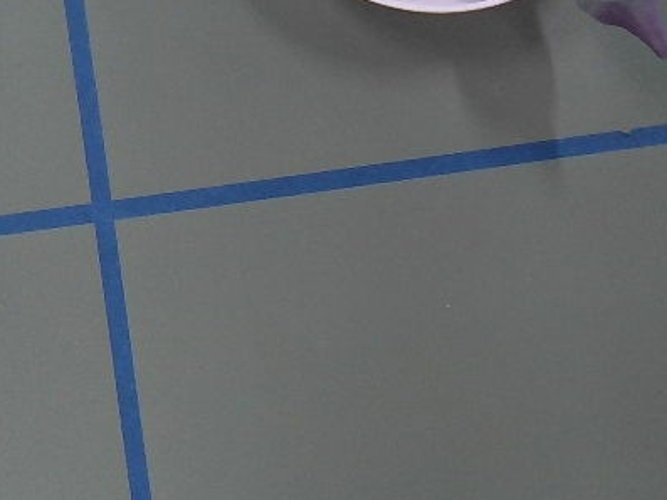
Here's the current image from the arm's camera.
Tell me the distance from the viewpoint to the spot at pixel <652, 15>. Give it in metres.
Maybe 0.341m.

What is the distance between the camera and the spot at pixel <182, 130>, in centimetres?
It's roughly 40.1cm from the lens.

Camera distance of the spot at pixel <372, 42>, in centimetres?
That's 40.2cm.

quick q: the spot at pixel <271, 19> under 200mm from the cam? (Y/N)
N

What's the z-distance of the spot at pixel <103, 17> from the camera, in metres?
Estimated at 0.403m.

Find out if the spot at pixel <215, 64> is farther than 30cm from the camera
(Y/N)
Y

